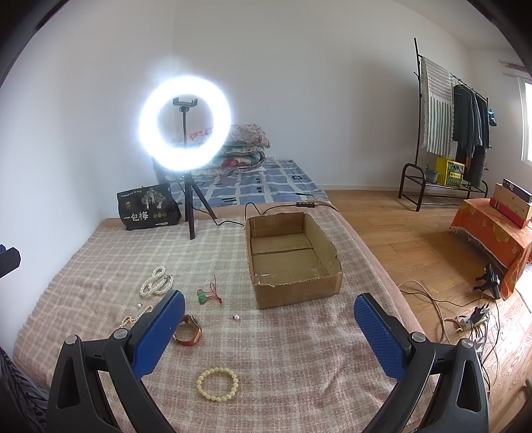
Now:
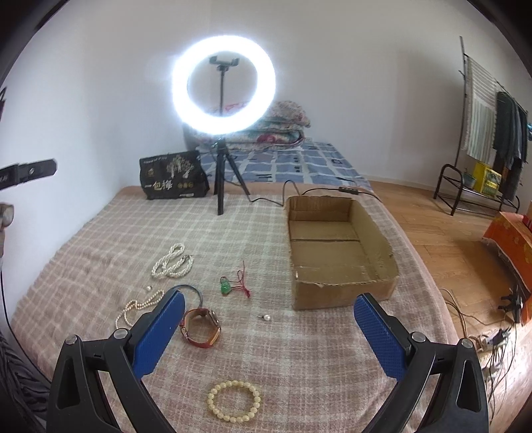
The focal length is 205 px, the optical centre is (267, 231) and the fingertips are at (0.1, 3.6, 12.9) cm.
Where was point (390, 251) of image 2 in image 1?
[335, 253]
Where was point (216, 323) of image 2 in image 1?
[197, 325]
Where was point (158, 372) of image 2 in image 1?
[155, 370]
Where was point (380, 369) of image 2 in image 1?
[334, 348]
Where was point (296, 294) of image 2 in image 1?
[256, 296]
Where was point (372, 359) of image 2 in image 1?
[326, 340]
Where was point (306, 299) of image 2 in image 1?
[264, 298]
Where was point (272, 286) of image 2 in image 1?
[239, 293]
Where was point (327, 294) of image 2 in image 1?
[279, 292]
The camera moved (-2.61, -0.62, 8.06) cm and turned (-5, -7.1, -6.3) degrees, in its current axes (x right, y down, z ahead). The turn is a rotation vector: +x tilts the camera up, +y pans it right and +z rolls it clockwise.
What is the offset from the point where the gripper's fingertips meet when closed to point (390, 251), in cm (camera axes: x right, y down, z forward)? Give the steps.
In image 1: (335, 253)
Lens distortion: too large to triangulate
Estimated depth ≈ 30.1 cm
Right of the camera ≈ 20.9 cm
Down from the camera ≈ 3.4 cm
Offset = (right, down, depth) - fingertips = (20.9, 3.4, 30.1) - (0.1, 3.6, 12.9) = (20.8, -0.2, 17.2) cm
Between the fingers? no
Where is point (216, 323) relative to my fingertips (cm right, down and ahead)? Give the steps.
In image 1: (197, 325)
Lens distortion: too large to triangulate
Estimated depth ≈ 25.6 cm
Right of the camera ≈ -7.0 cm
Down from the camera ≈ 12.6 cm
Offset = (right, down, depth) - fingertips = (-7.0, 12.6, 25.6) - (0.1, 3.6, 12.9) = (-7.1, 9.0, 12.7) cm
Between the fingers? no
